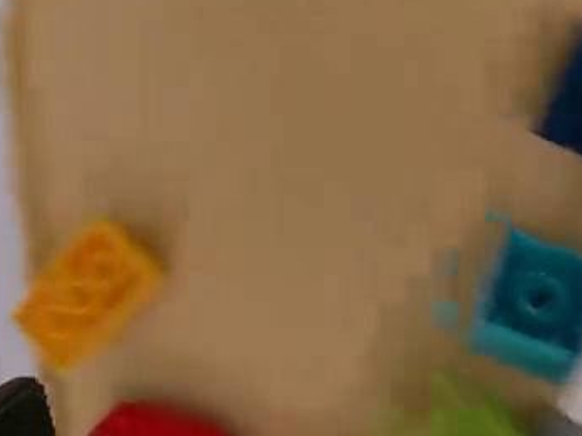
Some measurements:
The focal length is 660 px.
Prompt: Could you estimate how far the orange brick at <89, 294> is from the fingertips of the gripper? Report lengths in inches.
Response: 7.3 in

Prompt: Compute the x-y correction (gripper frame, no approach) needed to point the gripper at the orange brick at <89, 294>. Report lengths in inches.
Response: left by 4.1 in and down by 3.0 in

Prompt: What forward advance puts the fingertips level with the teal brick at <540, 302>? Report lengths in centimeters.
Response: 8.2 cm

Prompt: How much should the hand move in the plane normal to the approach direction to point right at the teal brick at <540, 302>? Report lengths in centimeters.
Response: right by 5.0 cm and down by 4.3 cm

